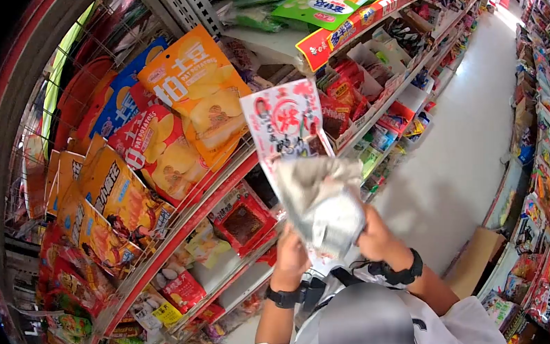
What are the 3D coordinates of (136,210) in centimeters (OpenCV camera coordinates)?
(-25.8, 6.5, 33.0)

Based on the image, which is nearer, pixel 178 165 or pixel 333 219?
pixel 333 219

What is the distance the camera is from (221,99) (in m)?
0.339

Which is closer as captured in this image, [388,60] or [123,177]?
[123,177]

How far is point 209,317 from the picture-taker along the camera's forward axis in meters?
0.852

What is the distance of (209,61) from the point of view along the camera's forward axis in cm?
33.5

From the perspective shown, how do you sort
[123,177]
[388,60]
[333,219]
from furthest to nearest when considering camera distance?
[388,60], [123,177], [333,219]

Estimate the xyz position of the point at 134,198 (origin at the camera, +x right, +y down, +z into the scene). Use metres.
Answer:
(-0.261, 0.042, 0.330)

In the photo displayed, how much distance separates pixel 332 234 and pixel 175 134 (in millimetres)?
298

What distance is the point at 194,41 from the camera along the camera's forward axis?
0.310 m

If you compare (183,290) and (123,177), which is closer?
(123,177)

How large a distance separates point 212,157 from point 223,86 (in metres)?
0.125

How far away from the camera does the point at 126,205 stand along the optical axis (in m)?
0.319

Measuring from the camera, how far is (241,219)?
643 mm

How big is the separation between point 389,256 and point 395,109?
0.915 m

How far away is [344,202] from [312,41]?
232 mm

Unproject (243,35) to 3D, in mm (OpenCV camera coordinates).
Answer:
(-72, -285, 373)

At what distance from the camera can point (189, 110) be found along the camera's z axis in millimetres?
314

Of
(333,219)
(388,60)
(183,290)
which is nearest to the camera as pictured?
(333,219)

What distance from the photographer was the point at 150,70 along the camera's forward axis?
0.975 feet

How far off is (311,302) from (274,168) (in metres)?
0.360

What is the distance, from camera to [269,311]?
0.314 meters

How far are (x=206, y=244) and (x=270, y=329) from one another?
0.377m
